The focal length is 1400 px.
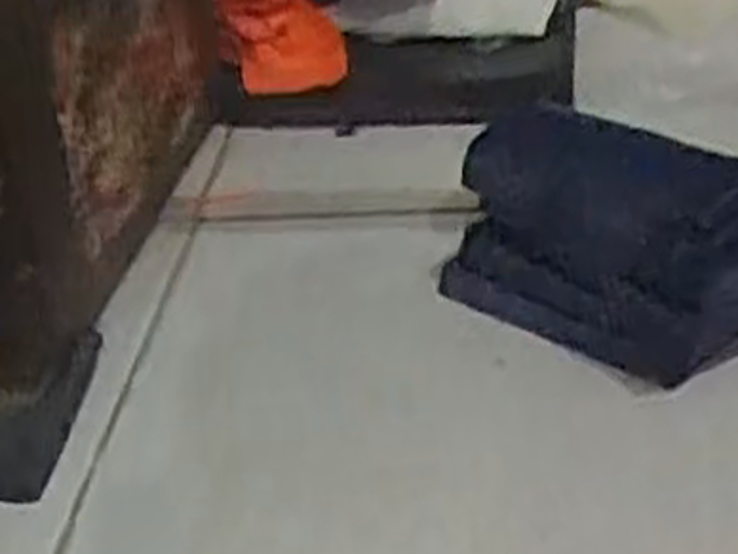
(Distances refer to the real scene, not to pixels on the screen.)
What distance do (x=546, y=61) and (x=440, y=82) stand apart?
0.338 ft

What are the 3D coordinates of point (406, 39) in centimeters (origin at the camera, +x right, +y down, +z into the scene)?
(2.9, -18.8, 110.1)

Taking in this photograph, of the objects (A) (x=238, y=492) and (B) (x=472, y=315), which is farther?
(B) (x=472, y=315)

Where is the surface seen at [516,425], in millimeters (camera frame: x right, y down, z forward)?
(78, 79, 745)

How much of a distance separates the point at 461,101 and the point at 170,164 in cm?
22.6

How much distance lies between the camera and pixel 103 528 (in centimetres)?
68.8

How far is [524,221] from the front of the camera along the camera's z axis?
30.30 inches

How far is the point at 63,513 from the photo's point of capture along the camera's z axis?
0.682 metres

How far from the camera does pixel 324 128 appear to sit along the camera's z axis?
103.2 centimetres

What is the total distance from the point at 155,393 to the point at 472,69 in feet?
1.418

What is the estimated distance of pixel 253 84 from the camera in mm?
1063

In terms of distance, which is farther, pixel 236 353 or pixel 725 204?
pixel 236 353

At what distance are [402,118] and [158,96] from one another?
0.606 feet

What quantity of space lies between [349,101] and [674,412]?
1.325 feet

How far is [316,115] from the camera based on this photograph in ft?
3.441

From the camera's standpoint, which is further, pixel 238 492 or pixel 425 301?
pixel 425 301

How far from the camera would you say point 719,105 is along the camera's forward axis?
120.9cm

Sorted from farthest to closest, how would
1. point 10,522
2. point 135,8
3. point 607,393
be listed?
point 135,8 → point 607,393 → point 10,522

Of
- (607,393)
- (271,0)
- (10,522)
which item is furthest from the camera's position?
(271,0)

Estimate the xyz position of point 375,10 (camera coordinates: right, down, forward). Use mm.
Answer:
(5, -209, 1090)

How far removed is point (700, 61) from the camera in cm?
117.8

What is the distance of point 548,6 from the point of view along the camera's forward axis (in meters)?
1.202

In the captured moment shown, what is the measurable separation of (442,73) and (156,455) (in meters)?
0.455
